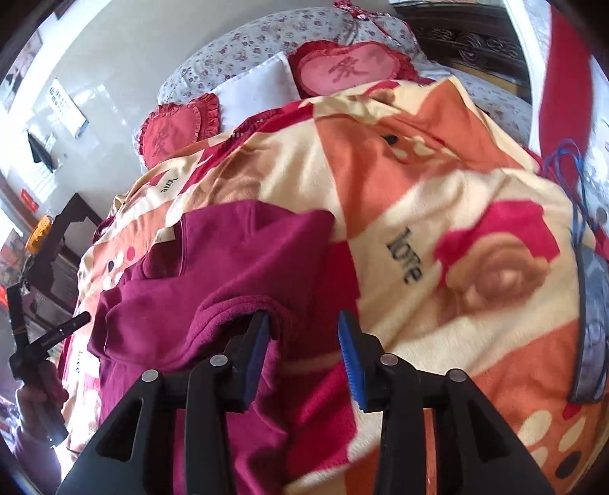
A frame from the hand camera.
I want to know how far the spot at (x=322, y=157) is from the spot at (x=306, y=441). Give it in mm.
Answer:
291 mm
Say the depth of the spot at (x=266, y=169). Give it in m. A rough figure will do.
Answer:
0.28 m
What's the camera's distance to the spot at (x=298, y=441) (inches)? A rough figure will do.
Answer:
5 in
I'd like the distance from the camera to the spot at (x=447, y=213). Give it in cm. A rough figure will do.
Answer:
19 cm
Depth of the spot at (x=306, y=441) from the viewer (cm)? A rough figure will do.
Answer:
13 cm
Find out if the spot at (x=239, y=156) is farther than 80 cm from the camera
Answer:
nope
